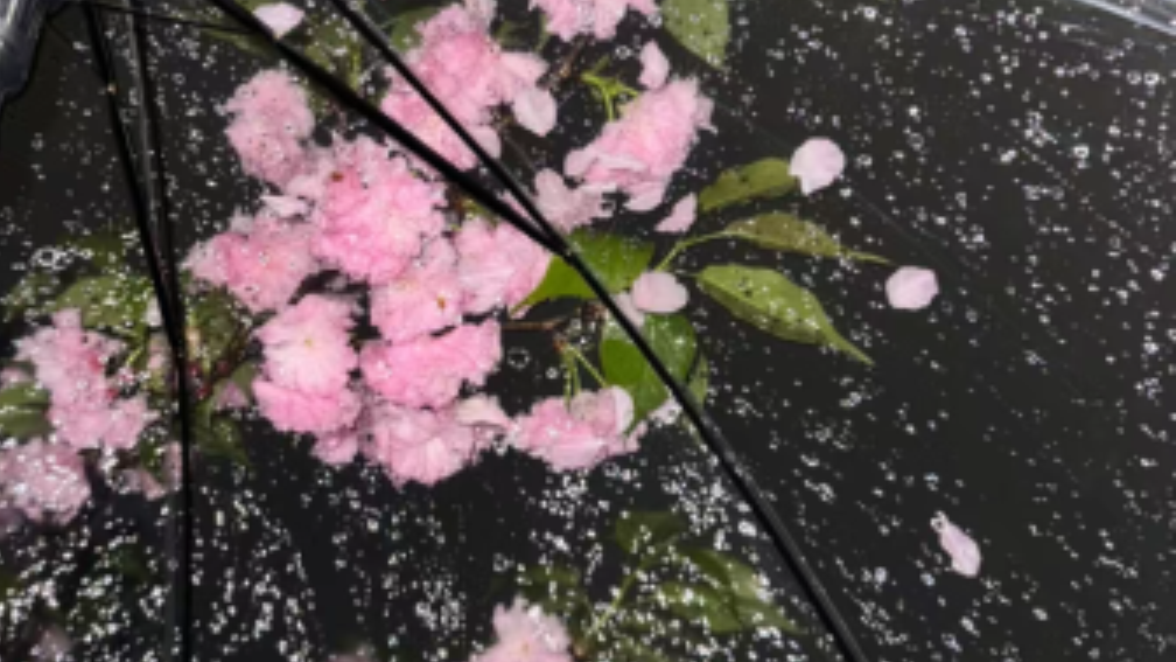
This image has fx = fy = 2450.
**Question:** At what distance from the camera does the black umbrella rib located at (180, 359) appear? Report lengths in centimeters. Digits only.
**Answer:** 88.9

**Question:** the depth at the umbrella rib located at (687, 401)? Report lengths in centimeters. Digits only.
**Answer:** 87.0

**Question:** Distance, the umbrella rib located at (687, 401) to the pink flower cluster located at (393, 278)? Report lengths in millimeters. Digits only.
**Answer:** 113

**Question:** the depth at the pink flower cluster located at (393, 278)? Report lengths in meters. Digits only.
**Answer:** 0.862

